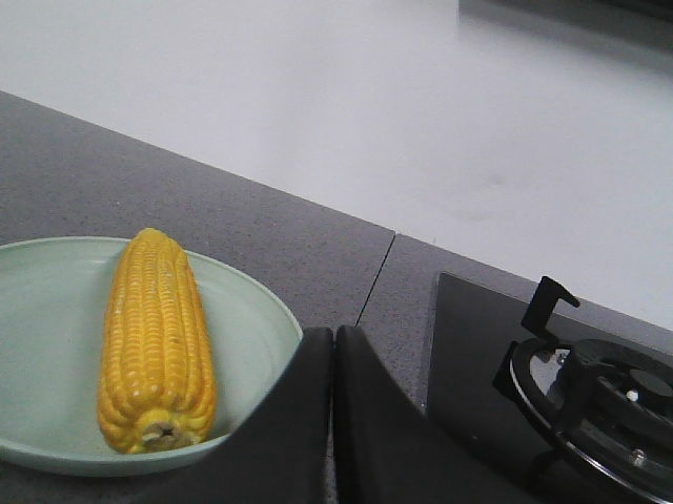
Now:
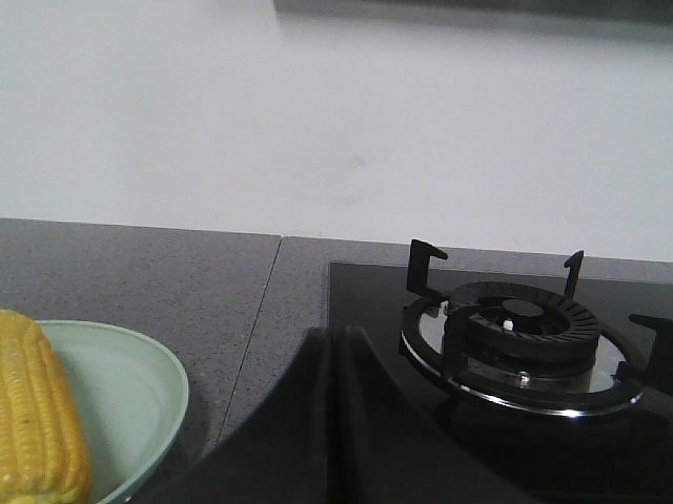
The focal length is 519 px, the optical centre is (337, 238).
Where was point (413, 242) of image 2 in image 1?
[544, 279]
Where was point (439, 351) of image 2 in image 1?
[550, 399]
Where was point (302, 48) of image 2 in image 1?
[475, 54]
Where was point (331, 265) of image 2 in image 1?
[442, 275]
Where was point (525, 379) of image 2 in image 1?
[640, 459]
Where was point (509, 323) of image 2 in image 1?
[634, 395]
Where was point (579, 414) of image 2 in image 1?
out of view
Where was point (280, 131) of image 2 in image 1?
[426, 130]
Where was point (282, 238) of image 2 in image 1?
[396, 235]
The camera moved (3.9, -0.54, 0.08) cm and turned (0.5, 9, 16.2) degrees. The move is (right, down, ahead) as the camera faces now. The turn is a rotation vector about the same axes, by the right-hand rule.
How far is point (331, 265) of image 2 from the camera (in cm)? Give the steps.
In image 1: (442, 275)
Lens distortion: small
Without the rotation = (442, 275) rotated by (-0.5, -9, -16.2) degrees = (367, 260)
Disparity in x = 367 - 331 = 36 px
Pixels from centre = 367 - 337 = 30 px
Depth = (focal length · move right - pixels from centre · move ahead) / disparity = (519 · 3.9 - 30 · 0.08) / 36 = (2024.1 - 2.4) / 36 = 2021.7 / 36 = 56.2 cm
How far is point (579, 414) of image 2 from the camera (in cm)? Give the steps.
In image 1: out of view, so can't triangulate
Depth ≈ 33.0 cm
